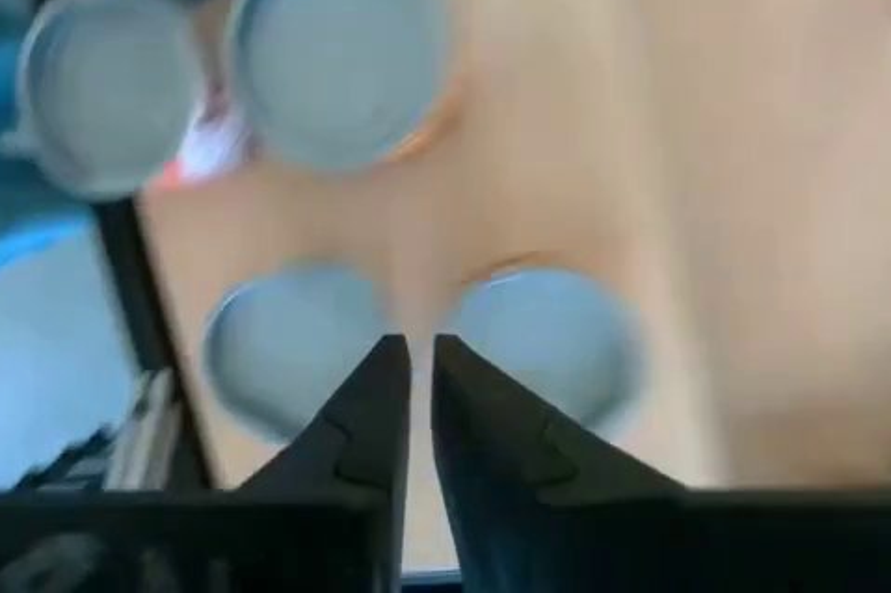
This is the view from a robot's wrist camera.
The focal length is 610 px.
Along the tool axis, the can located at (x=337, y=47) sits beyond the tool tip by 83 mm.
The lateral shift required before the jaws line up with the can located at (x=337, y=47) is 21 mm to the left.
Seen from the wrist camera, the can located at (x=337, y=47) sits off the gripper axis vertically, at 52 mm up.
